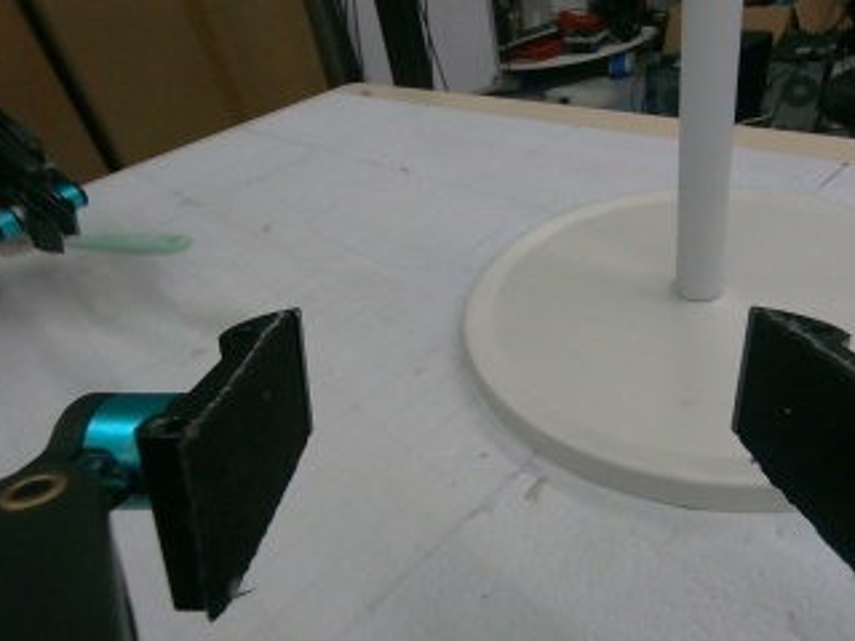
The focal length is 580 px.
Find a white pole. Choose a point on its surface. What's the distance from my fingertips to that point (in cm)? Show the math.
Where the fingertips would meet: at (507, 353), depth ≈ 11.2 cm
White pole: at (704, 148), depth ≈ 20.9 cm
Ahead = object depth − fingertip depth = 20.9 − 11.2 = 9.7 cm
Right of the fingertips ≈ 7.9 cm
Down from the fingertips ≈ -6.9 cm
Total distance = √(ahead² + right² + down²) = √(9.7² + 7.9² + (-6.9)²) = 14.3 cm
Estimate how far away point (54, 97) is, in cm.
140.7
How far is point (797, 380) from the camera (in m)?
0.09
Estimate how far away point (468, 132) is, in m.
0.51
